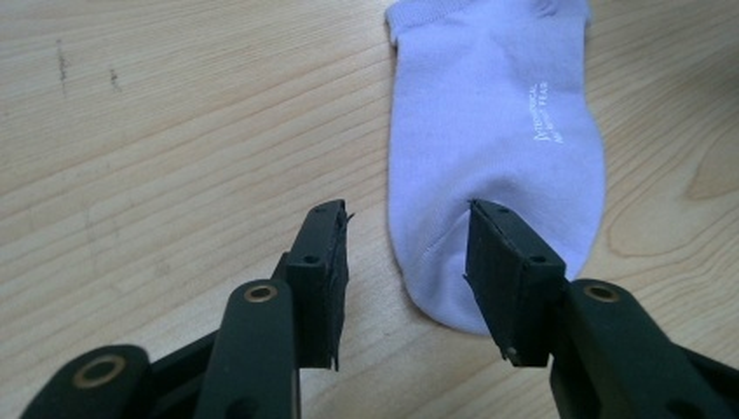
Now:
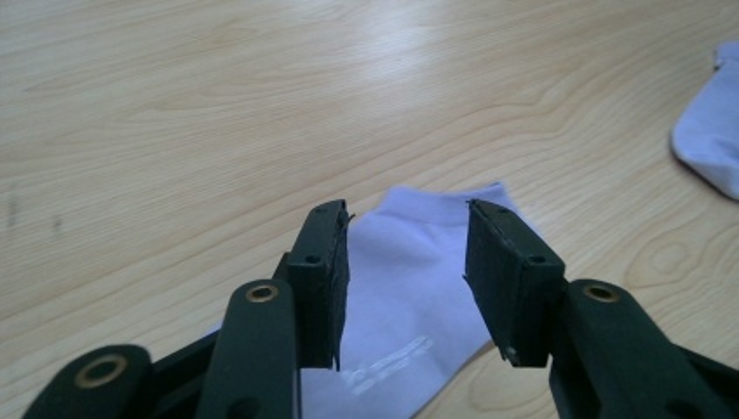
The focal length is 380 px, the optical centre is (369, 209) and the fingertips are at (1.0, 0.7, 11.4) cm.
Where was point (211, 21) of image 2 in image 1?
out of view
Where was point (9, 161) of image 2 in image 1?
[50, 17]
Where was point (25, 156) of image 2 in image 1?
[67, 12]
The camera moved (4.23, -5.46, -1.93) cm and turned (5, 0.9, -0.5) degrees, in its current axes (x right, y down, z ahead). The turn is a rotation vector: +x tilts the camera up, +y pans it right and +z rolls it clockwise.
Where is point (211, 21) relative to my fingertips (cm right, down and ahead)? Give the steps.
In image 1: out of view, so can't triangulate
Depth ≈ 29.2 cm
Right of the camera ≈ -12.3 cm
Down from the camera ≈ -14.6 cm
From the fingertips = (right, down, depth) - fingertips = (-12.3, -14.6, 29.2) - (1.0, 0.7, 11.4) = (-13.3, -15.3, 17.8) cm
Between the fingers? no
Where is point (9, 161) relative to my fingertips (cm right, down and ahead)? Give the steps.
In image 1: (50, 17)
Lens distortion: small
With the camera's turn undone = (50, 17) rotated by (-5, -0.9, 0.5) degrees = (54, 52)
Parallax in y = 52 - 161 = -109 px
Pixels from centre = 52 - 209 = -157 px
Depth = (focal length · move down - pixels from centre · move ahead) / parallax = (380 · (-5.46) - (-157) · (-1.93)) / (-109) = (-2074.8 - 303.01) / (-109) = -2377.81 / (-109) = 21.8 cm
Right of the camera ≈ -20.9 cm
Down from the camera ≈ -2.8 cm
From the fingertips = (right, down, depth) - fingertips = (-20.9, -2.8, 21.8) - (1.0, 0.7, 11.4) = (-21.9, -3.5, 10.4) cm
Between the fingers? no
